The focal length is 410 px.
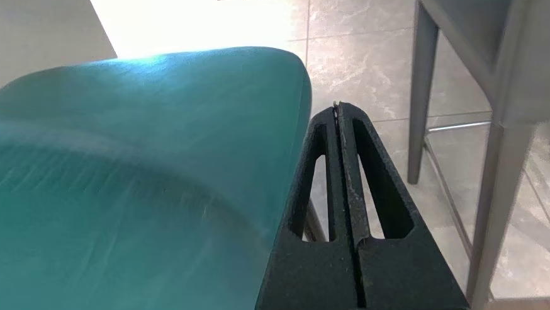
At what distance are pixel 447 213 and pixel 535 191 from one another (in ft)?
0.799

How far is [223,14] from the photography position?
7.079 feet

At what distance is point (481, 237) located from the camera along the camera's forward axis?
0.615m

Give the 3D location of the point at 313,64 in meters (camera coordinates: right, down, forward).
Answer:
(0.160, -0.374, 1.650)

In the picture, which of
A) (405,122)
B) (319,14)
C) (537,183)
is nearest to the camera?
(537,183)

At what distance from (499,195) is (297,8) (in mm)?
1729

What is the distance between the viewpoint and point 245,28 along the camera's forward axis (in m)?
1.987

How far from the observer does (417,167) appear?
3.505 ft

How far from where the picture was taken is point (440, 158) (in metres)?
1.160

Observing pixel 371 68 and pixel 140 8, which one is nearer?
pixel 371 68

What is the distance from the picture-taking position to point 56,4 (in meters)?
0.987

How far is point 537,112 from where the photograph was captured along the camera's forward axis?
17.43 inches

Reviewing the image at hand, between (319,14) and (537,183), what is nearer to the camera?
(537,183)

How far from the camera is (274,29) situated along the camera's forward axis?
1.934 metres

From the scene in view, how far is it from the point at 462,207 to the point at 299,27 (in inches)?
47.48

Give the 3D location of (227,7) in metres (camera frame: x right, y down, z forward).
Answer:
(-0.258, -0.813, 2.218)

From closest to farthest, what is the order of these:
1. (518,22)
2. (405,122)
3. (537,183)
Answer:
(518,22)
(537,183)
(405,122)

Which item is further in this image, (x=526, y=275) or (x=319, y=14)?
(x=319, y=14)

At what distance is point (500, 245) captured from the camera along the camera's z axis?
611 millimetres

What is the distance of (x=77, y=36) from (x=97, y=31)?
92mm

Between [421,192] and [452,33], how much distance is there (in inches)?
23.16

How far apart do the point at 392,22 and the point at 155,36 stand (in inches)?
47.14

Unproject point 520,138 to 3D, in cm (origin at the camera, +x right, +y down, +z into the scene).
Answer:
(30.4, -2.0, 47.8)
